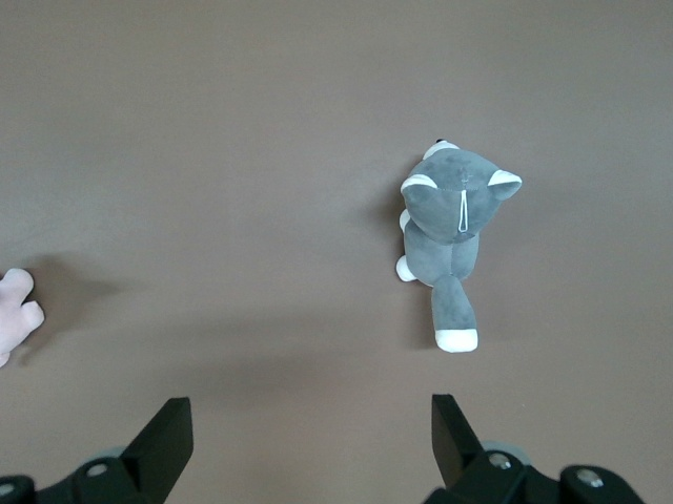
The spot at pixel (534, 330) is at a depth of 0.626 m.
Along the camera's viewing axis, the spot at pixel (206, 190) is 0.613 m out.
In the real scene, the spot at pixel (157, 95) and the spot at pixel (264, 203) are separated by 0.229 m, point to point.
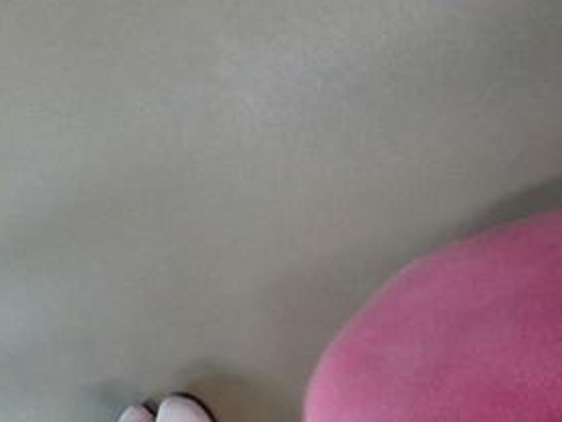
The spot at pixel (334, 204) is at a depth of 0.391 m.
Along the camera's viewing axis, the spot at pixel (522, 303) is 0.220 m out.
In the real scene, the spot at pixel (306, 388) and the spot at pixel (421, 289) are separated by 0.222 m, point to point.
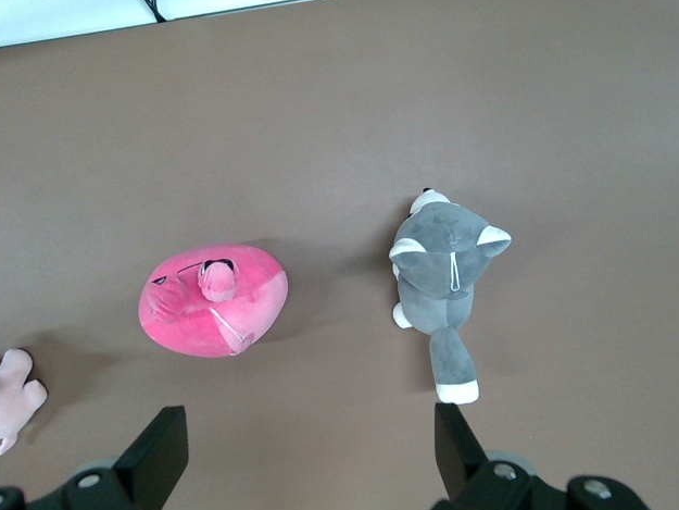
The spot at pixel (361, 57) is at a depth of 0.605 m.
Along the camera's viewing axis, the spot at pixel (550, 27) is 0.605 m out.
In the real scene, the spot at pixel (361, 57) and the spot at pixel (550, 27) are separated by 0.277 m, point to point.
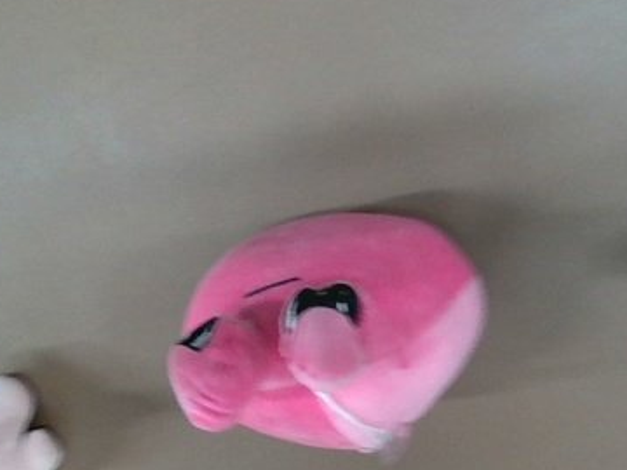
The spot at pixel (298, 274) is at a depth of 0.361 m.
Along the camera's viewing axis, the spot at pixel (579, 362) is 0.453 m out.
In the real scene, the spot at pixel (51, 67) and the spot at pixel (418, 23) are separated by 0.280 m, point to point.
